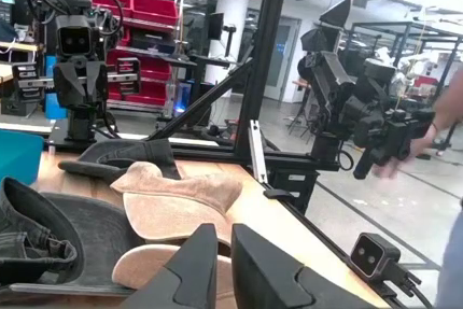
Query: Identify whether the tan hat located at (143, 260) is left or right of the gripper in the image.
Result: left
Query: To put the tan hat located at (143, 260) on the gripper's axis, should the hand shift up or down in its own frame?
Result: down
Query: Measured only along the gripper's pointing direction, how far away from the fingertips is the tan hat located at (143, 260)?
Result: roughly 16.3 cm
